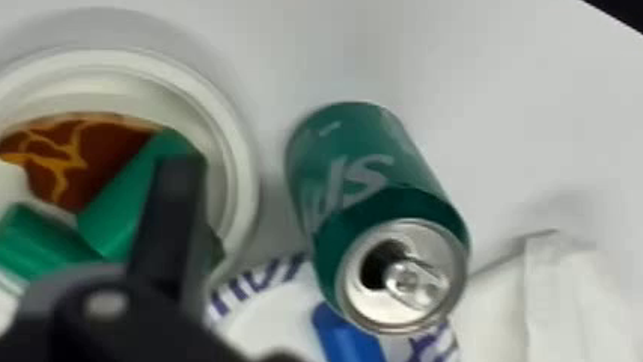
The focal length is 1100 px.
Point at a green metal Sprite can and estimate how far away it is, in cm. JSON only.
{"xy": [386, 233], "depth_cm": 43.8}
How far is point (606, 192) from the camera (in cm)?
59.2
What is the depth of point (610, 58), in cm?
56.8
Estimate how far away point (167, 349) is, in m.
0.107
